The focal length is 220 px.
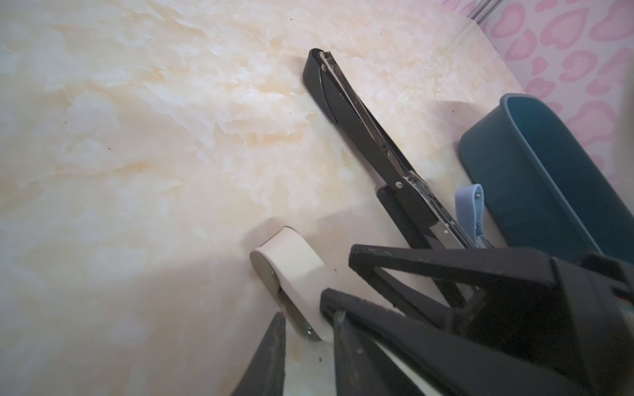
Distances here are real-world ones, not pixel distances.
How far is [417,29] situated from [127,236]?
20.45 inches

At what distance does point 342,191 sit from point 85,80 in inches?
7.57

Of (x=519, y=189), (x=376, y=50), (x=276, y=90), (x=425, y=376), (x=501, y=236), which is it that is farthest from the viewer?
(x=376, y=50)

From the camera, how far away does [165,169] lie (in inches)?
5.58

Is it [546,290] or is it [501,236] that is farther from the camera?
[501,236]

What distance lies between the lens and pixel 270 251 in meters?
0.12

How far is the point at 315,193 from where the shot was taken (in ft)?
0.59

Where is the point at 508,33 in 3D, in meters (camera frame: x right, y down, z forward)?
(0.525, -0.402, 0.579)

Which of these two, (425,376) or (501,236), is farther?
(501,236)

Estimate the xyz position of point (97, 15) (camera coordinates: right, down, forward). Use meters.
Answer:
(-0.157, -0.127, 0.164)

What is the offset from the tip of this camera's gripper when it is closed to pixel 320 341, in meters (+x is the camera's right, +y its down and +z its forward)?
(0.008, 0.034, 0.045)

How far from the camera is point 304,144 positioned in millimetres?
195

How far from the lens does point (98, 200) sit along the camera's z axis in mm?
122

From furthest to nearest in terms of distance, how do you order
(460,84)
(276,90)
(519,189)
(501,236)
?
(460,84), (501,236), (519,189), (276,90)

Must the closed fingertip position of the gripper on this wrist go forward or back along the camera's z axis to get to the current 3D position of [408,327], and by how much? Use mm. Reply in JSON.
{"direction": "back", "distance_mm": 17}

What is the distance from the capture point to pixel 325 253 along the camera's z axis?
0.16 m

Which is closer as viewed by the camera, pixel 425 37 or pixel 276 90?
pixel 276 90

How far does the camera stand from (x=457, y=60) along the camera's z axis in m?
0.43

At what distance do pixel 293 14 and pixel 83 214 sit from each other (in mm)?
281

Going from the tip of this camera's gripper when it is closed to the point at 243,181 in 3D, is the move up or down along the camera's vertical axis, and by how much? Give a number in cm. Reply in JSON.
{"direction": "up", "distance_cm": 6.2}

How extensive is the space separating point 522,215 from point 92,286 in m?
0.36

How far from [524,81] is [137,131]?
82.2cm

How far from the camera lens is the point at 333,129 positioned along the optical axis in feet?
0.71

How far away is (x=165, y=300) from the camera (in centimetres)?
11.7

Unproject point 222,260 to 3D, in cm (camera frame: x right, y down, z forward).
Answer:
(-5.2, 3.6, 13.5)

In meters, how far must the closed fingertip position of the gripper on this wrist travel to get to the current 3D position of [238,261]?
0.06

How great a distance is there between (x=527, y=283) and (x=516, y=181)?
0.697ft
